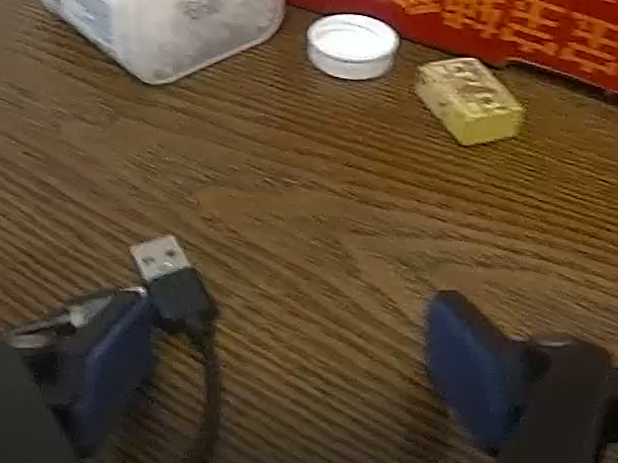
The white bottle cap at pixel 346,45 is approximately 1.2 inches in width.
